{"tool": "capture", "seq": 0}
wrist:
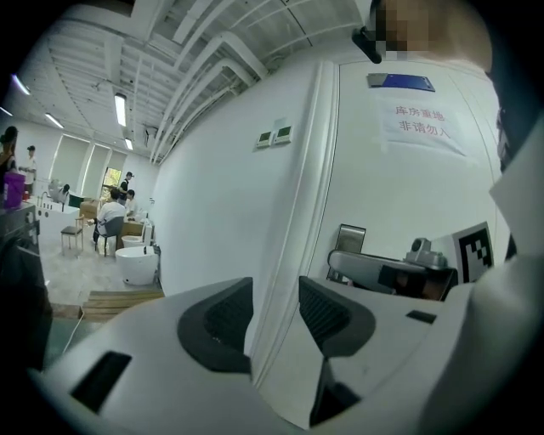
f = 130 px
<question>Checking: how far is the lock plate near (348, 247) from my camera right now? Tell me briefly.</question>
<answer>Roughly 31.1 cm from the viewpoint.</answer>
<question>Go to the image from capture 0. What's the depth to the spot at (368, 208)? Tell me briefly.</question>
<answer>30.5 cm or so.</answer>
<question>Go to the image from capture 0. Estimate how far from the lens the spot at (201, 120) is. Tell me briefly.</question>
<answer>It's about 143.8 cm away.</answer>
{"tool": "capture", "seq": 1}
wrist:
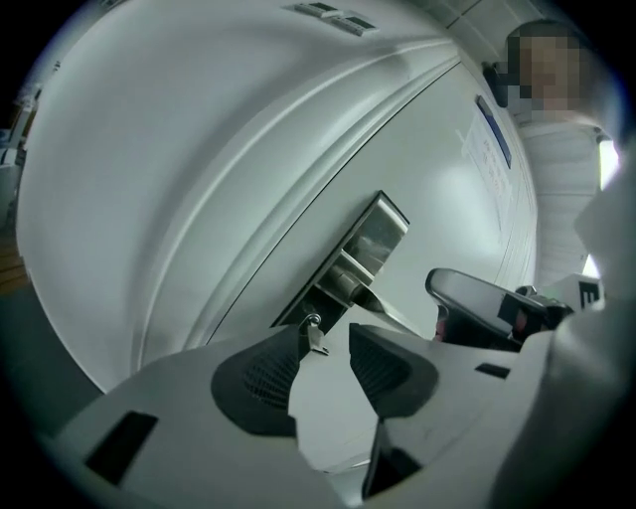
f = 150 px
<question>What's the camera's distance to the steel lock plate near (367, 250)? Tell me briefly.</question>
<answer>Around 18.7 cm.</answer>
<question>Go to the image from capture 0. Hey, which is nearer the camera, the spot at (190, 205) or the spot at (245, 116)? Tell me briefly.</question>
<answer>Should be the spot at (245, 116).</answer>
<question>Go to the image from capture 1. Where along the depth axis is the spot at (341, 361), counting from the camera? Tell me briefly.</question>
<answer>That's 22.0 cm.</answer>
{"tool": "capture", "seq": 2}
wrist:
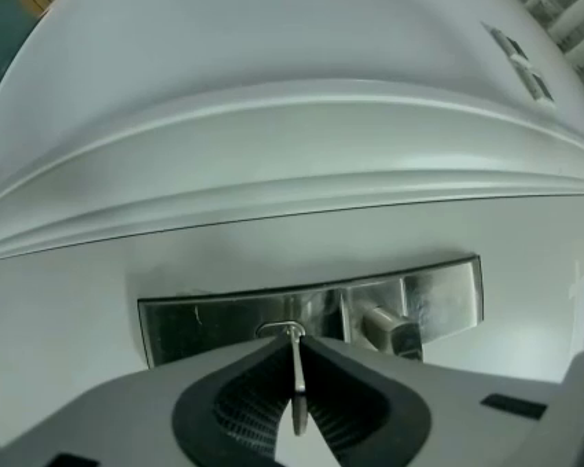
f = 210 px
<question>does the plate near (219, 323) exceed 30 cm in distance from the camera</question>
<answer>nope</answer>
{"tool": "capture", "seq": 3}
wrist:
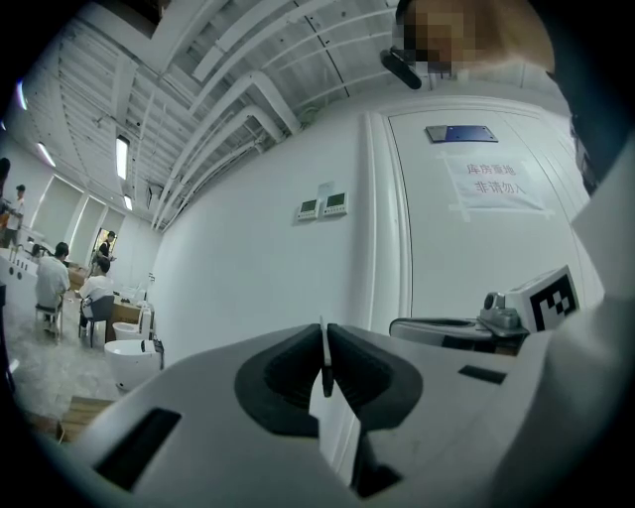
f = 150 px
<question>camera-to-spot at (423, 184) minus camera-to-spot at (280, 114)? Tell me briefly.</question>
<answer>Estimated -37.5 cm.</answer>
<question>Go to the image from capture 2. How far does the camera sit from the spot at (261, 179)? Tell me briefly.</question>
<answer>I'd estimate 16.3 cm.</answer>
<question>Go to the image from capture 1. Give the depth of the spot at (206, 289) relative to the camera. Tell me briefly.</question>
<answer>Somewhere near 15.4 cm.</answer>
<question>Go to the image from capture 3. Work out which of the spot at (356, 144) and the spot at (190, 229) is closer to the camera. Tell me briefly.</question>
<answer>The spot at (356, 144) is closer to the camera.</answer>
